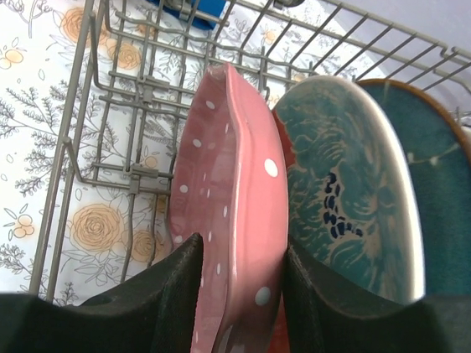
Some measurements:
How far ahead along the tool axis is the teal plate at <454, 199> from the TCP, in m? 0.007 m.
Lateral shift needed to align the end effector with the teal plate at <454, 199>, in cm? Right: 9.1 cm.
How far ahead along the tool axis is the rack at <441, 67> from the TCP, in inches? 11.3 in.
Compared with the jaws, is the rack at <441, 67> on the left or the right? Right.
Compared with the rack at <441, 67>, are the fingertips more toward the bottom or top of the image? Bottom.
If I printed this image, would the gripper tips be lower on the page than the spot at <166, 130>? Yes.
